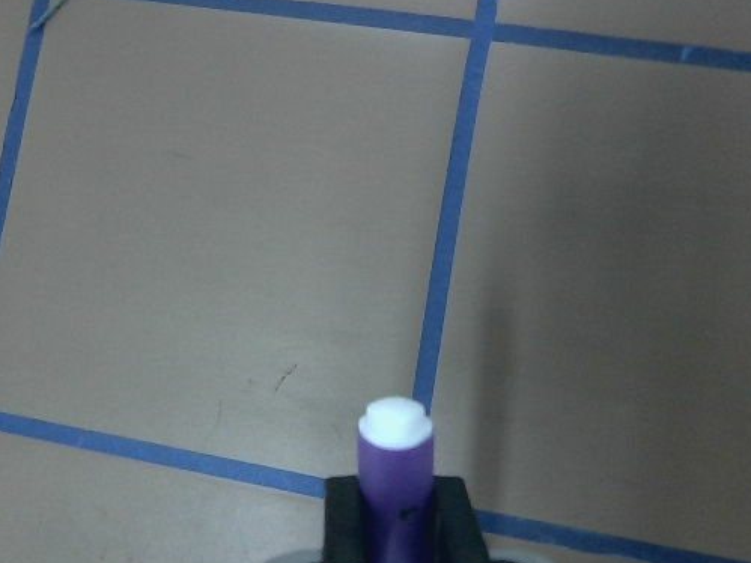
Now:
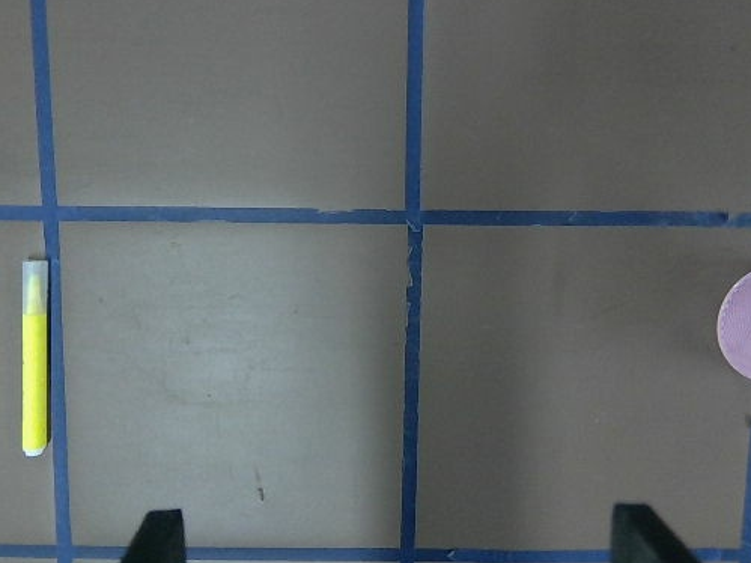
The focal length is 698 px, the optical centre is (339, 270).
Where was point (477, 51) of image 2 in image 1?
out of view
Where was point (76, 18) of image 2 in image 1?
[489, 262]
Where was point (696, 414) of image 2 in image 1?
out of view
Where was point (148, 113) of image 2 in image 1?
[562, 396]
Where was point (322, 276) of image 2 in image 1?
out of view
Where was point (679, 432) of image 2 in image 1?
out of view
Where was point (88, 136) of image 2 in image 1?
[476, 412]
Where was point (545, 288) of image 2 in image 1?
out of view
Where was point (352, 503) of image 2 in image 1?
out of view
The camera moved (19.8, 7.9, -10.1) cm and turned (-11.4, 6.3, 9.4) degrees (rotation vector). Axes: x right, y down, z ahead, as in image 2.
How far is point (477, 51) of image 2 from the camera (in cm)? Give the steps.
Same point in image 1: out of view, so can't triangulate
Depth by eye ≈ 45.1 cm
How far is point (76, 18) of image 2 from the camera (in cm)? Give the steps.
Same point in image 1: (489, 262)
Lens distortion: small
Without the rotation = (489, 262) rotated by (11.4, -6.3, -9.4) degrees = (398, 104)
Disparity in x = 398 - 76 = 322 px
Pixels from centre = 398 - 339 = 59 px
Depth = (focal length · move right - pixels from centre · move ahead) / disparity = (698 · 19.8 - 59 · (-10.1)) / 322 = (13820.4 - (-595.9)) / 322 = 14416.3 / 322 = 44.8 cm
